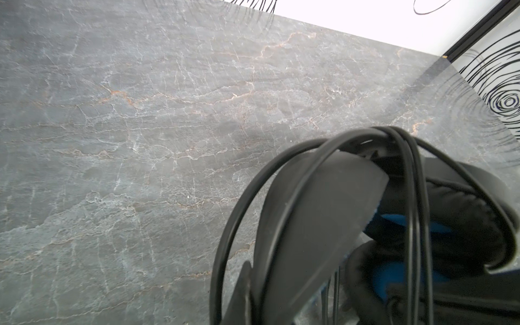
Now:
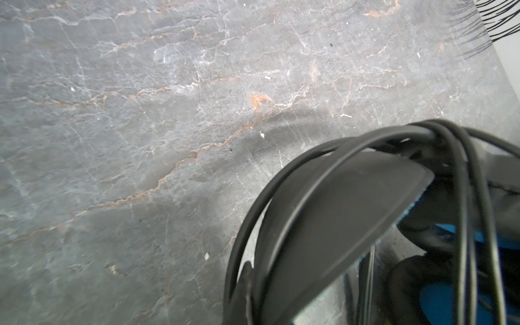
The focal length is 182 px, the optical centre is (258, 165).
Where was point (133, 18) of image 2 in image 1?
[225, 153]
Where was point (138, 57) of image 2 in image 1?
[224, 177]
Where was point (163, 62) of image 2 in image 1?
[237, 180]
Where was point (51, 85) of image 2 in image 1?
[178, 194]
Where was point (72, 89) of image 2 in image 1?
[188, 197]
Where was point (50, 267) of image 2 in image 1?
[155, 314]
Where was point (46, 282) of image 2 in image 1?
[151, 324]
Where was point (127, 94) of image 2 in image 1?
[214, 200]
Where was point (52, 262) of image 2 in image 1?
[156, 311]
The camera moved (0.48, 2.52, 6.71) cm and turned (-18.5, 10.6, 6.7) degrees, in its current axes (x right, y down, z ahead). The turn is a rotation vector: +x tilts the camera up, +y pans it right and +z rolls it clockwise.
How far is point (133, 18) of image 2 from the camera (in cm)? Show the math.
Match in image 1: (225, 153)
Lens distortion: small, but non-square pixels can throw off triangulation
Estimated depth ≈ 13.1 cm
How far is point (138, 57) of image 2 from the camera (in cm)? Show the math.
Match in image 1: (224, 177)
Lens distortion: small, but non-square pixels can throw off triangulation
Estimated depth ≈ 12.7 cm
